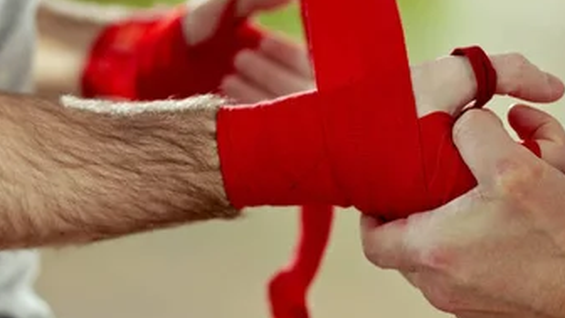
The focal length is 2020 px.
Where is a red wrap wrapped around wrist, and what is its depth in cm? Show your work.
Location: (342, 152)
Edge pixels: (221, 148), (459, 155)
Size in pixels = sqrt((459 - 221)**2 + (155 - 148)**2) = 238 px
Physical size ~ 16.0 cm
Distance from the camera = focal length * physical size / size in pixels = 2020 * 16.0 / 238 = 135.8 cm
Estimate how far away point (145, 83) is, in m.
1.76
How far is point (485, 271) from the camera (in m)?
1.34
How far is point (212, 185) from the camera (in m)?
1.38
